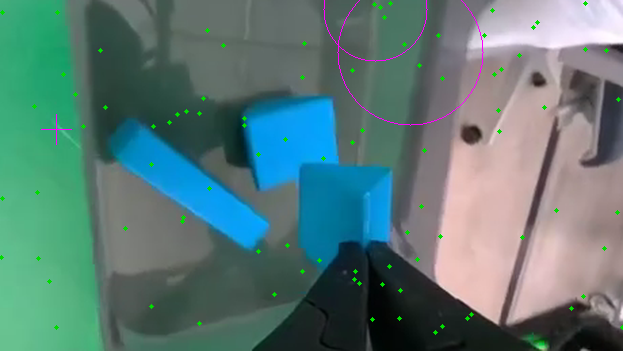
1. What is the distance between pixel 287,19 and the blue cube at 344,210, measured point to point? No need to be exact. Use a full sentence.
The straight-line distance between pixel 287,19 and the blue cube at 344,210 is 11 cm.
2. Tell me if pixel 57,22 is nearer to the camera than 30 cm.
Yes.
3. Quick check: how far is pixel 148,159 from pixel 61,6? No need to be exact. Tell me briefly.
Pixel 148,159 and pixel 61,6 sit about 6 cm from each other.
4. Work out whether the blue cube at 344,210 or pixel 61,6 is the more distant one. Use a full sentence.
Of the blue cube at 344,210 and pixel 61,6, the more distant from the viewpoint is pixel 61,6.
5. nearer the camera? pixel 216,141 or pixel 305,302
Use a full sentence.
Between pixel 216,141 and pixel 305,302, the one more in the foreground is pixel 305,302.
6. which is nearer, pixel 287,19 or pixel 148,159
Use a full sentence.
The nearer to the camera, of pixel 287,19 and pixel 148,159, is pixel 148,159.
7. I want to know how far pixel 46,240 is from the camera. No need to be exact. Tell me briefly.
In camera coordinates, pixel 46,240 has a depth of 16 cm.
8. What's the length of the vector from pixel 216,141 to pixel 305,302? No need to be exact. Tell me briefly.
Pixel 216,141 and pixel 305,302 are 12 cm apart.
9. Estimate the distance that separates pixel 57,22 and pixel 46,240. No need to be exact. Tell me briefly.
The distance from pixel 57,22 to pixel 46,240 is 8 cm.
